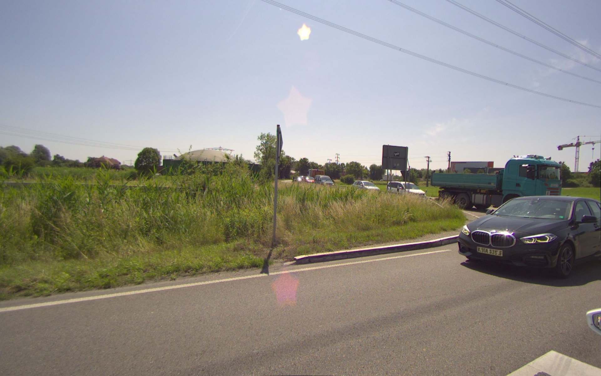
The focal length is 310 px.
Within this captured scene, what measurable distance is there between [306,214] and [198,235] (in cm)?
390

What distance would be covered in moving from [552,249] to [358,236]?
3952mm

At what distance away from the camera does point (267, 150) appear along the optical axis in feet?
233

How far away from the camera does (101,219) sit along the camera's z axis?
6.98 metres

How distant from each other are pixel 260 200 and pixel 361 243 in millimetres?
3856

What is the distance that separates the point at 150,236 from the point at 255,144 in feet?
207

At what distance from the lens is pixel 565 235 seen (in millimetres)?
6176

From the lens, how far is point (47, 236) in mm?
6473

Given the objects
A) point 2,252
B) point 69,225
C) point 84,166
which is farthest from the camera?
point 84,166

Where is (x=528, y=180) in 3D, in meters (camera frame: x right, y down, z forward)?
(12.99, -0.52, 17.73)

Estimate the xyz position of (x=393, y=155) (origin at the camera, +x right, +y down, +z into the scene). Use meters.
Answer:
(6.38, -2.34, 21.59)

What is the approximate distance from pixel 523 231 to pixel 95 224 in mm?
9453

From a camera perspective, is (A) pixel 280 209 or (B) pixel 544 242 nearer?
(B) pixel 544 242

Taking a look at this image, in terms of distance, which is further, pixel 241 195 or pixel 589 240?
pixel 241 195

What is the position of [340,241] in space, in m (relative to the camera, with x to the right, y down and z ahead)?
(0.89, 1.17, 7.34)

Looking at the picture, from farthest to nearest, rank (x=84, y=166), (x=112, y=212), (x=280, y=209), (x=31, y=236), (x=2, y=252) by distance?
(x=84, y=166), (x=280, y=209), (x=112, y=212), (x=31, y=236), (x=2, y=252)

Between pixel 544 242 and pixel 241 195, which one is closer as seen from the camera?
pixel 544 242

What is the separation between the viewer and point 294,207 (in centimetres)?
929

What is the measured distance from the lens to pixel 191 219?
785 cm

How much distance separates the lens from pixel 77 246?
6.16m

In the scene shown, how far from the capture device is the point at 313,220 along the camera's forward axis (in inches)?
409

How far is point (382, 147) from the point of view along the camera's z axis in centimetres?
2131

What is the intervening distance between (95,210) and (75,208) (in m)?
0.54
